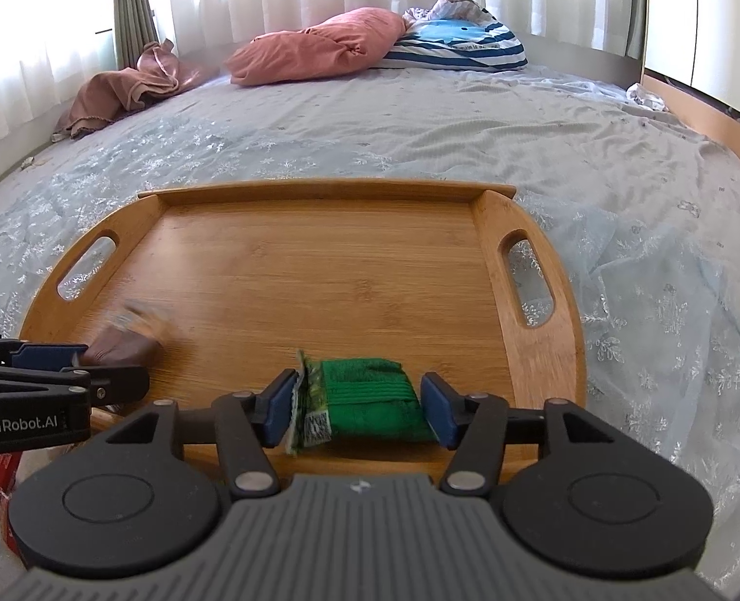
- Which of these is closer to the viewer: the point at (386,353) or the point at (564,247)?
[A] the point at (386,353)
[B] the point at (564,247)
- A
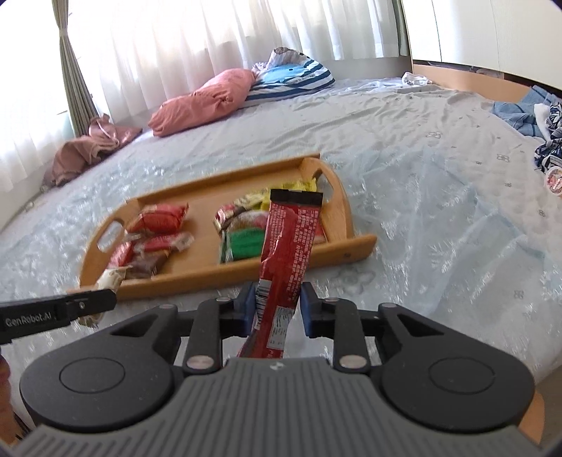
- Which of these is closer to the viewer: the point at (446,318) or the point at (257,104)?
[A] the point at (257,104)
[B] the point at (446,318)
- B
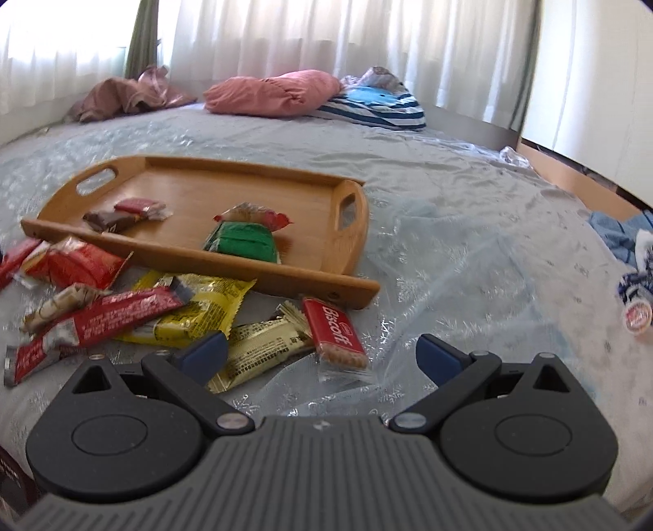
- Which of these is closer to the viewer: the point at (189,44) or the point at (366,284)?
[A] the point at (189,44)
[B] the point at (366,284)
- B
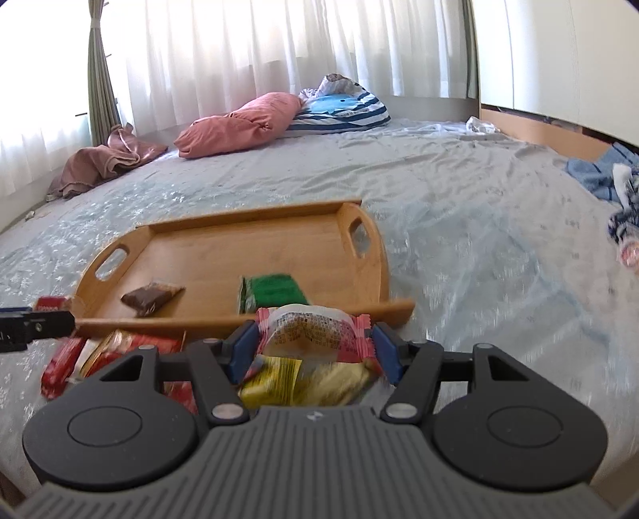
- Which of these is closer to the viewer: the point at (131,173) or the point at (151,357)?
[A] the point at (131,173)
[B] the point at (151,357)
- B
